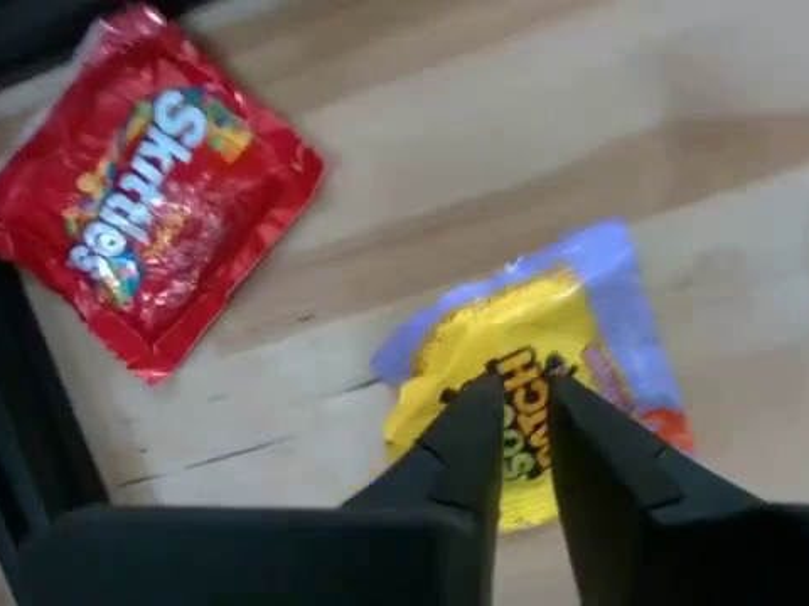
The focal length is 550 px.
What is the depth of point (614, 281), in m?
0.147
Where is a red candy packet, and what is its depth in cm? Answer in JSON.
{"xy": [139, 186], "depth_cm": 14.6}
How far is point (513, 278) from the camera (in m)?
0.148
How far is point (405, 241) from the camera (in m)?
0.152
